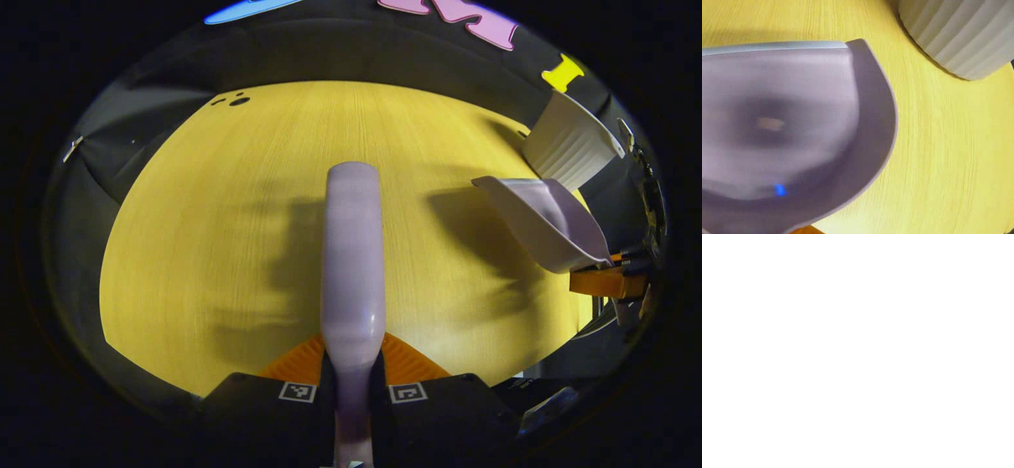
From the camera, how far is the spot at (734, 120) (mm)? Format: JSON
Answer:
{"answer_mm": 152}
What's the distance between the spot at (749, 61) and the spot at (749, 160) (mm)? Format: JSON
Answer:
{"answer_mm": 88}
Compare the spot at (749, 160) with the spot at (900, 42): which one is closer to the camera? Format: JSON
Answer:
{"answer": "spot at (749, 160)"}
